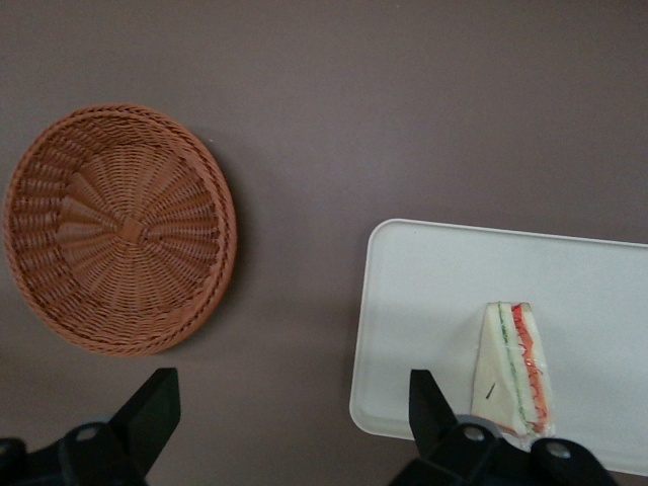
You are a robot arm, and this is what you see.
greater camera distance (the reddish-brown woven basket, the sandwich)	reddish-brown woven basket
